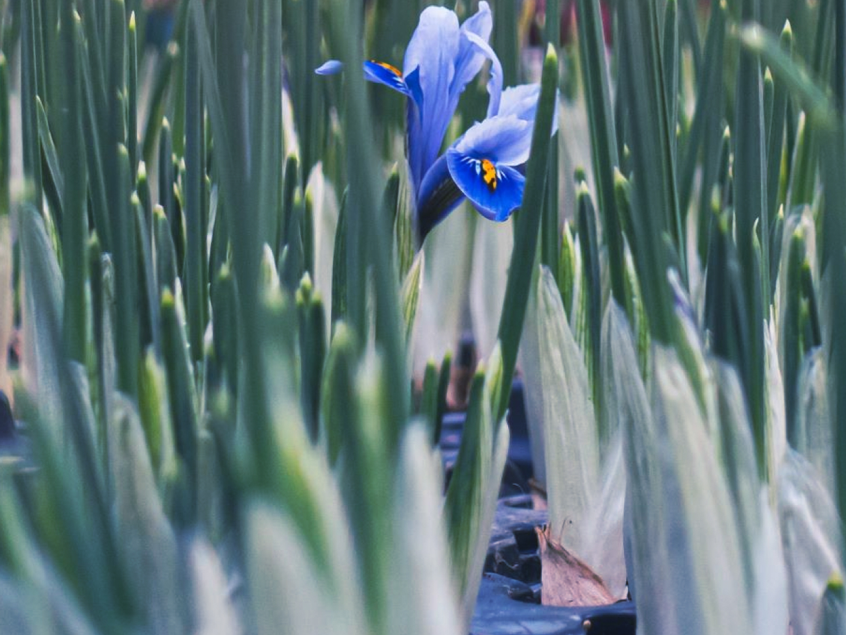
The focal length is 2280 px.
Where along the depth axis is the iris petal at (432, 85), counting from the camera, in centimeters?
about 55.5 centimeters
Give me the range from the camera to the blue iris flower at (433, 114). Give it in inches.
about 21.9 inches
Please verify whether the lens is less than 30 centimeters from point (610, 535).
no
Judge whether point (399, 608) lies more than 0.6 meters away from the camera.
no
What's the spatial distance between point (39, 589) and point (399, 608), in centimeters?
about 6.0 centimeters
